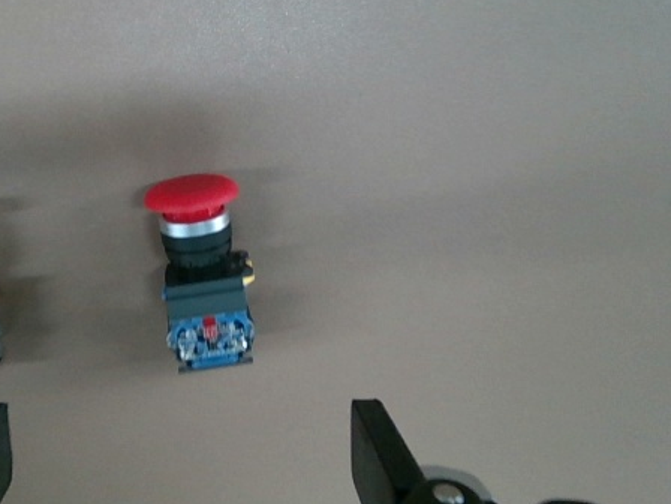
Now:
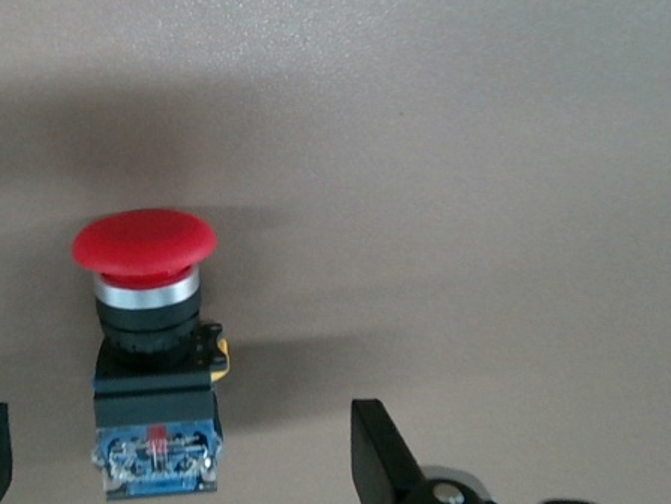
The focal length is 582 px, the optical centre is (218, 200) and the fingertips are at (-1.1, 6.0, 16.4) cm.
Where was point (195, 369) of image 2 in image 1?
[231, 276]
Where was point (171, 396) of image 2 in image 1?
[217, 296]
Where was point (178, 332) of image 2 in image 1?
[219, 252]
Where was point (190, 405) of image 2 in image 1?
[231, 301]
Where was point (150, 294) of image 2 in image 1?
[197, 226]
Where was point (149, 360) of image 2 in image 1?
[200, 272]
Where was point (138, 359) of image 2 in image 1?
[193, 272]
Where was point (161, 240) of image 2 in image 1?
[200, 191]
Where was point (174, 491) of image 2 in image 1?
[224, 363]
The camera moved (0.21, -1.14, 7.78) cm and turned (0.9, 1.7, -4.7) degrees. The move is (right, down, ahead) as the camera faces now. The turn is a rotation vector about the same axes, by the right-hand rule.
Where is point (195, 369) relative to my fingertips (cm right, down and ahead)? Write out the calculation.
Same point in image 1: (231, 276)
Lens distortion: small
With the camera's turn undone = (231, 276) rotated by (-0.9, -1.7, 4.7) degrees = (207, 285)
Parallax in y = 285 - 369 = -84 px
Pixels from centre = 285 - 200 = 85 px
Depth = (focal length · move down - pixels from centre · move ahead) / parallax = (582 · (-1.14) - 85 · 7.78) / (-84) = (-663.48 - 661.3) / (-84) = -1324.78 / (-84) = 15.8 cm
Right of the camera = (x - centre x) · depth / focal length = (195 - 218) · 15.8 / 582 = -0.6 cm
Down from the camera = (y - centre y) · depth / focal length = (369 - 200) · 15.8 / 582 = 4.6 cm
From the fingertips = (right, down, depth) - fingertips = (-0.6, 4.6, 15.8) - (-1.1, 6.0, 16.4) = (0.5, -1.4, -0.6) cm
Between the fingers? maybe
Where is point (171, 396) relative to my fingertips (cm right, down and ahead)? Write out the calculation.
Same point in image 1: (217, 296)
Lens distortion: small
With the camera's turn undone = (217, 296) rotated by (-0.9, -1.7, 4.7) degrees = (191, 304)
Parallax in y = 304 - 396 = -92 px
Pixels from centre = 304 - 200 = 104 px
Depth = (focal length · move down - pixels from centre · move ahead) / parallax = (582 · (-1.14) - 104 · 7.78) / (-92) = (-663.48 - 809.12) / (-92) = -1472.6 / (-92) = 16.0 cm
Right of the camera = (x - centre x) · depth / focal length = (171 - 218) · 16.0 / 582 = -1.3 cm
Down from the camera = (y - centre y) · depth / focal length = (396 - 200) · 16.0 / 582 = 5.4 cm
From the fingertips = (right, down, depth) - fingertips = (-1.3, 5.4, 16.0) - (-1.1, 6.0, 16.4) = (-0.2, -0.6, -0.4) cm
Between the fingers? yes
